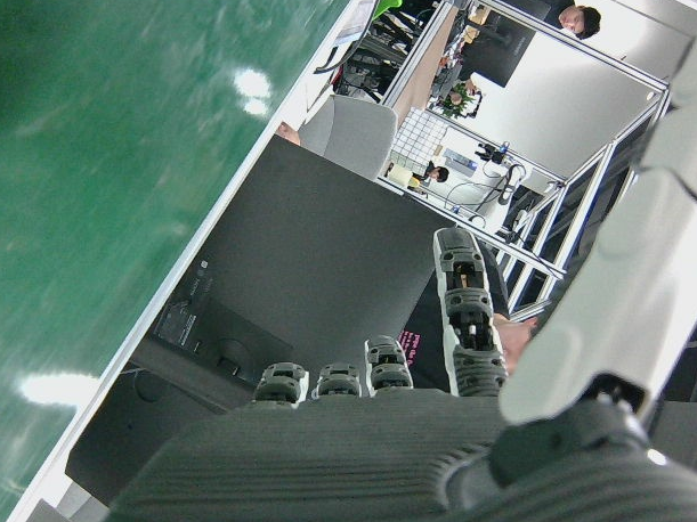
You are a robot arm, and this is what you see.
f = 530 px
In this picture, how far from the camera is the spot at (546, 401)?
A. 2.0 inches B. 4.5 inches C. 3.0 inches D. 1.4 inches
C
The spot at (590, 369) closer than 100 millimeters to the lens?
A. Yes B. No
A
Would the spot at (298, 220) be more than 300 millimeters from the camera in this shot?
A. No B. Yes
B
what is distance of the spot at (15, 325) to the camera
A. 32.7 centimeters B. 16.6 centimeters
B
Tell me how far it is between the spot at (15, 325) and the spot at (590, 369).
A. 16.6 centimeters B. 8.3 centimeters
A
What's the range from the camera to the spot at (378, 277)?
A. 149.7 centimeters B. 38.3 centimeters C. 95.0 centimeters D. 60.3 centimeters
D
